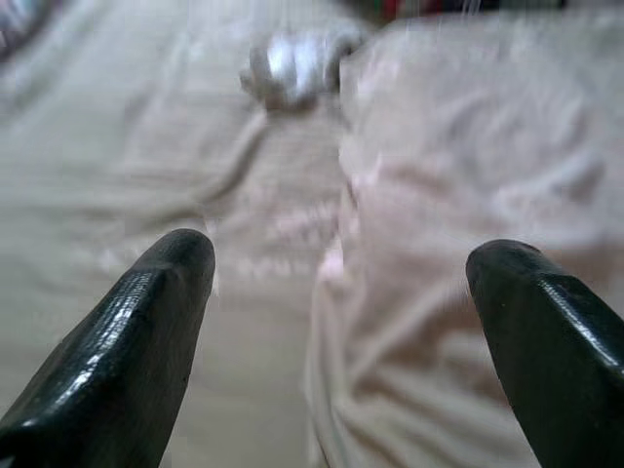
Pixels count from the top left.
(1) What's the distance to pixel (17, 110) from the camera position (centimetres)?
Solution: 48.2 cm.
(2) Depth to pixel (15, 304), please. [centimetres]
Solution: 32.5 cm.
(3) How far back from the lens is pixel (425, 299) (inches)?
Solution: 8.1 in.
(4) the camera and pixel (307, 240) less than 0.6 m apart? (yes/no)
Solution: Yes.
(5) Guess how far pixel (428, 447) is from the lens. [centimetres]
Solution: 17.3 cm.
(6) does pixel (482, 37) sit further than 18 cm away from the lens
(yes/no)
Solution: Yes.
